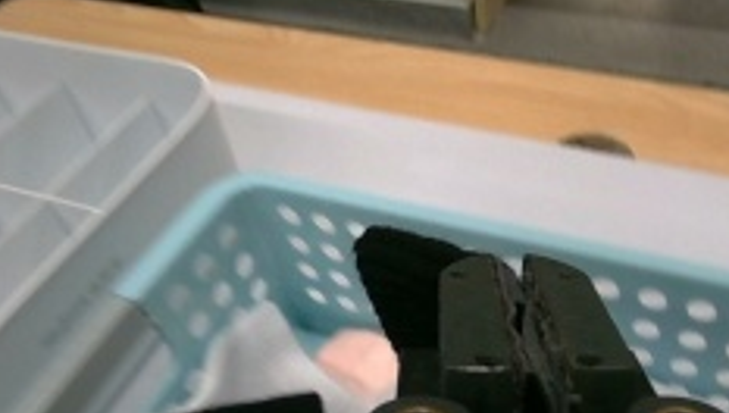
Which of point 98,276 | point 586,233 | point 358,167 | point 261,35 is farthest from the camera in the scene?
point 261,35

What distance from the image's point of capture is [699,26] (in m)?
1.435

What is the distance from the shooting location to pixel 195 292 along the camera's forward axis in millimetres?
250

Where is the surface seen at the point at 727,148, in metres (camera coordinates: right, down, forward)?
(0.206, -0.034, 0.368)

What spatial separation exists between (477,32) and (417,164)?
1.253m

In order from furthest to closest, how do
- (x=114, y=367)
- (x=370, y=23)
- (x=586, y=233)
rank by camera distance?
(x=370, y=23), (x=586, y=233), (x=114, y=367)

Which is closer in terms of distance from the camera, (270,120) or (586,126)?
(586,126)

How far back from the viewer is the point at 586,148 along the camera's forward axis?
0.387 metres

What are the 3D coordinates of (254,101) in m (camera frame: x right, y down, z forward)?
(-0.068, -0.065, 0.451)

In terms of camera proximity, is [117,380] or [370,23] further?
[370,23]

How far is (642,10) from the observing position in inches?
59.68

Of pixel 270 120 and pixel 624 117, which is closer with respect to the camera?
pixel 624 117

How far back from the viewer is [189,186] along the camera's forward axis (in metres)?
0.308

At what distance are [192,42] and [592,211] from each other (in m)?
0.354

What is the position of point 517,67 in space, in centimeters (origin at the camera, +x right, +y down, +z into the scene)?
(10.4, -9.3, 45.8)

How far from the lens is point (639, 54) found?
1.402 metres

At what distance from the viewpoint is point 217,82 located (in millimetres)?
474

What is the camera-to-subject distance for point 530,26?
1549 millimetres

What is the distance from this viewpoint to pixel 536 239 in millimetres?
213

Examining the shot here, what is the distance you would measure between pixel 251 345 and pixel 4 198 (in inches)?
6.18

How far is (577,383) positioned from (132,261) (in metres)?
0.244

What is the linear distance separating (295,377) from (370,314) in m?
0.040

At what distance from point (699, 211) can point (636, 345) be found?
0.425 ft
